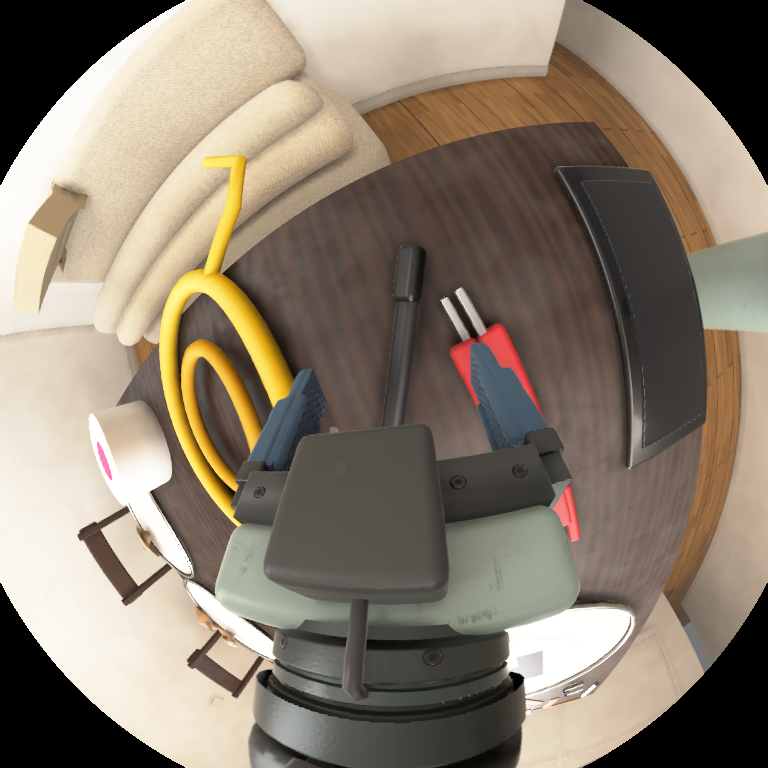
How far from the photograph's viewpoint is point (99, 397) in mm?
1050

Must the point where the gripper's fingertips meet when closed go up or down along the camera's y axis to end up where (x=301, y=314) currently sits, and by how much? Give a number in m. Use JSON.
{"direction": "up", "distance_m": 0.054}

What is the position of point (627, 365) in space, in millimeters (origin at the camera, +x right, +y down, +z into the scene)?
(198, -15, 146)

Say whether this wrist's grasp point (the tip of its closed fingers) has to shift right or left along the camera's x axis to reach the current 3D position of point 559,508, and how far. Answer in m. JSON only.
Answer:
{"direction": "right", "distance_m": 0.150}

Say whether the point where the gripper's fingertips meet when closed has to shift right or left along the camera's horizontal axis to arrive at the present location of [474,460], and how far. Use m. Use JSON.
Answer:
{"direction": "right", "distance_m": 0.020}

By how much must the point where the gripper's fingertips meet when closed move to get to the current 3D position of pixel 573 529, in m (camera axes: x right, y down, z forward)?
(0.176, 0.145, 0.017)

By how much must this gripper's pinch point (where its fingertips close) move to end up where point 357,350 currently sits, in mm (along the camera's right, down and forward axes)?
(-27, -21, 46)

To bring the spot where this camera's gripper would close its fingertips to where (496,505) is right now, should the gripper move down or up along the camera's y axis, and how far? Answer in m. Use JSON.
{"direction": "down", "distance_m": 0.036}

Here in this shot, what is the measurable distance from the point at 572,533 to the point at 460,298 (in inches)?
9.54

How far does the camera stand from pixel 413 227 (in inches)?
6.97

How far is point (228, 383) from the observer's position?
20.9 centimetres

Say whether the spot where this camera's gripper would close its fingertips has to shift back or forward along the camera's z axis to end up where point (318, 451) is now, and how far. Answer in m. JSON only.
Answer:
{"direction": "back", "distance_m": 0.104}

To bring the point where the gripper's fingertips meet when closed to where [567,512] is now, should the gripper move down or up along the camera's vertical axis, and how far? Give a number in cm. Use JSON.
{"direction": "down", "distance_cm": 12.1}

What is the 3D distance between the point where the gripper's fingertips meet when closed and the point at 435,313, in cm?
6.3

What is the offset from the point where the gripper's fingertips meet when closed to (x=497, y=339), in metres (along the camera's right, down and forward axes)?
(0.073, -0.025, 0.009)

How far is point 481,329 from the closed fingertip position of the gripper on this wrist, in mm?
72

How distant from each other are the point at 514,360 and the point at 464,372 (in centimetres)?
3.7

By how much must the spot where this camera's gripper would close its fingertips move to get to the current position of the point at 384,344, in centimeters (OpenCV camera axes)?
(-0.5, -2.5, 4.0)

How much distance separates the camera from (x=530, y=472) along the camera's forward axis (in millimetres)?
61

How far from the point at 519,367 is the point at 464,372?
1.59 inches
